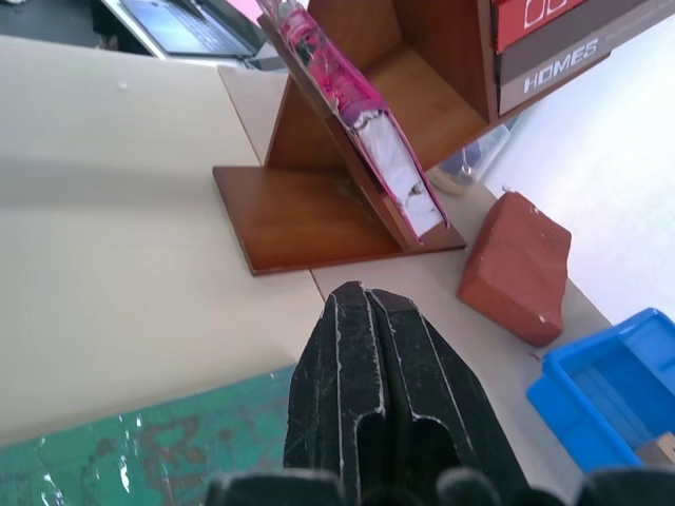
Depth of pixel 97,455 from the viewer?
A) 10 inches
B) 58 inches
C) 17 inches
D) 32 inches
A
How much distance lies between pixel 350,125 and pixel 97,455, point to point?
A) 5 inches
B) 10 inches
B
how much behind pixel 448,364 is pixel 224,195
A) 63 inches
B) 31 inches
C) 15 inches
C
